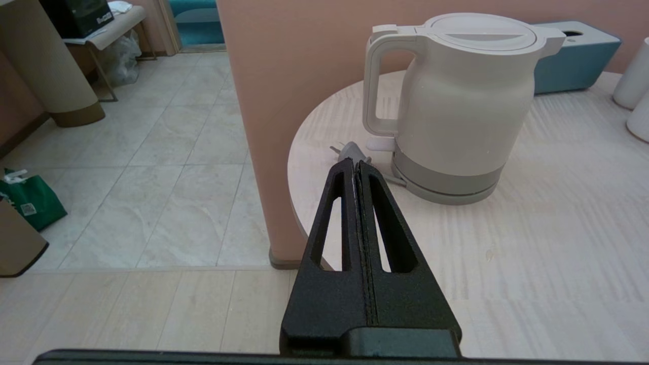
Is pixel (289, 107) nearer to the point the photo was taken from than pixel (81, 45)?
[A] No [B] Yes
[B]

Is pixel (164, 210) nearer to the point the photo was taken from than pixel (232, 158)?
[A] No [B] Yes
[B]

Is pixel (406, 98) nearer to the point the photo was taken from than pixel (230, 132)?
[A] No [B] Yes
[B]

